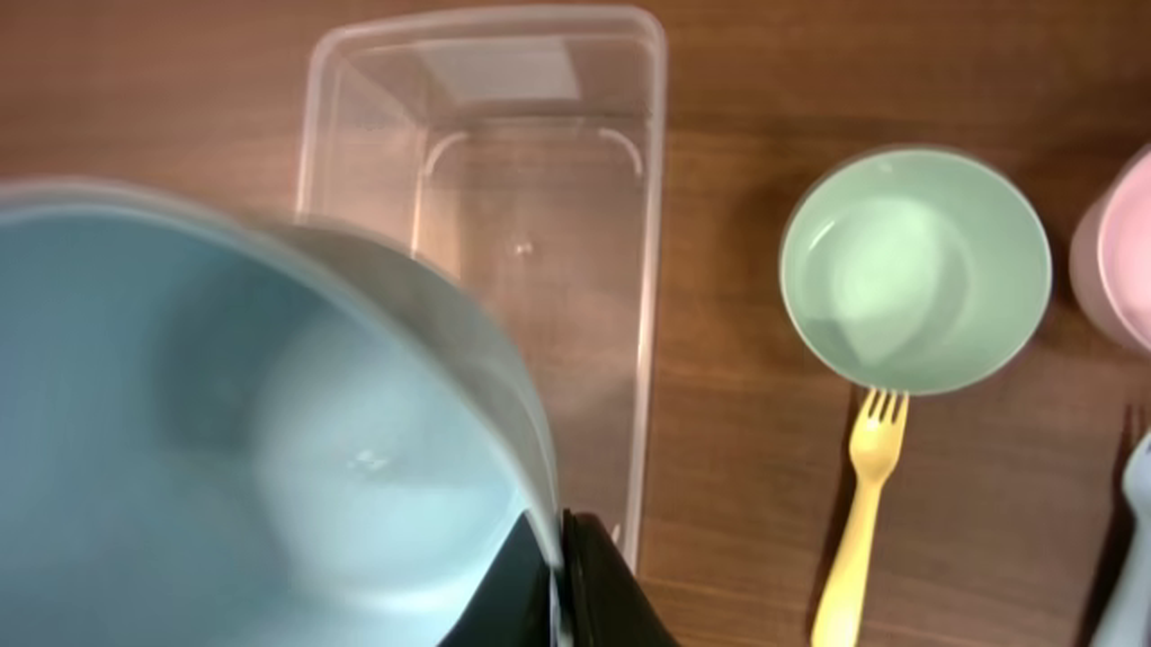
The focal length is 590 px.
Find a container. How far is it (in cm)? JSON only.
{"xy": [481, 155], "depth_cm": 38.2}
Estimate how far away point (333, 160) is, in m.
0.310
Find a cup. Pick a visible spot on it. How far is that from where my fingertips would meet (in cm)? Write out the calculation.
Where the fingertips would meet: at (569, 535), depth ≈ 9.5 cm
Cup: at (918, 254), depth ≈ 32.3 cm
Forward = object depth − fingertip depth = 32.3 − 9.5 = 22.8 cm
Right of the fingertips ≈ 19.4 cm
Down from the fingertips ≈ -7.2 cm
Distance = √(forward² + right² + down²) = √(22.8² + 19.4² + (-7.2)²) = 30.8 cm
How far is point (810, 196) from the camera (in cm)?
29.3
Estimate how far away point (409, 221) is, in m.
0.391
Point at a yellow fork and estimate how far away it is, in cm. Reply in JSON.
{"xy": [876, 432], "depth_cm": 32.2}
